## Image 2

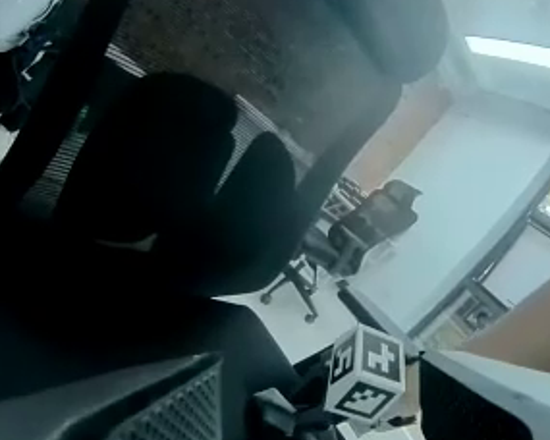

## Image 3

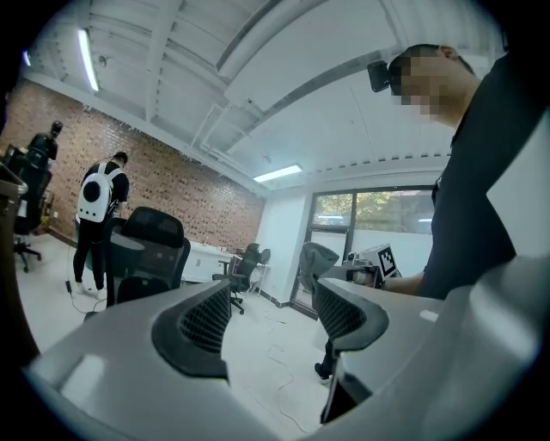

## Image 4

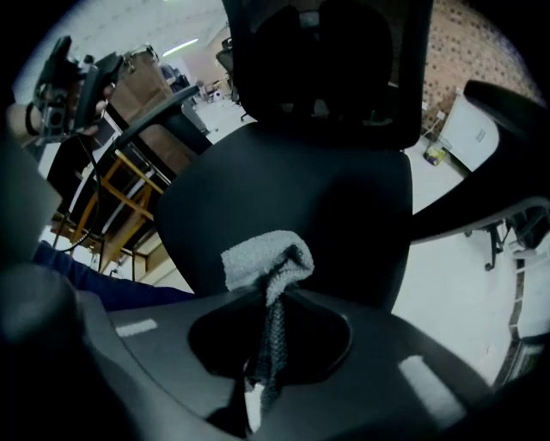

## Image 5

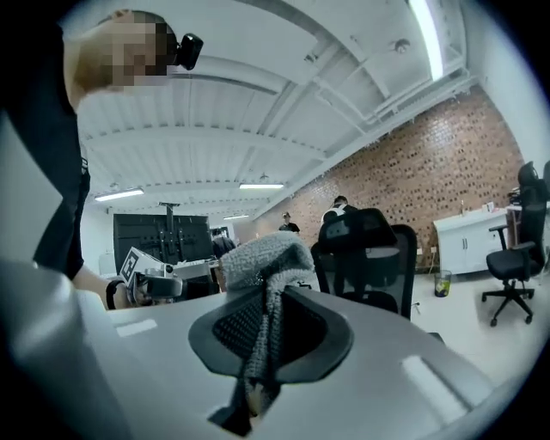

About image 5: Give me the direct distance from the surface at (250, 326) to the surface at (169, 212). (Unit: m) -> Somewhere around 1.62 m.
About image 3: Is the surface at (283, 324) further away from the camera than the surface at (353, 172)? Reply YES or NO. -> NO
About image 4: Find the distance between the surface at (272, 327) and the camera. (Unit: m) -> It's roughly 0.09 m from the lens.
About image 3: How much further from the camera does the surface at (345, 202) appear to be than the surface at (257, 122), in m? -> Around 0.79 m deeper.
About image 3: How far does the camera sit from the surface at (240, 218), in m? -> Estimated at 3.15 m.
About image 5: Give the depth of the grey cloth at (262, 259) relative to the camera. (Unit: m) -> 0.10 m.
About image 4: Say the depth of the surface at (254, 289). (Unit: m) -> About 0.09 m from the camera.
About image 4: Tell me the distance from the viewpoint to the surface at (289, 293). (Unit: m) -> Maybe 0.09 m.
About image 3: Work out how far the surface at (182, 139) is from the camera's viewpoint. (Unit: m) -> About 2.05 m.
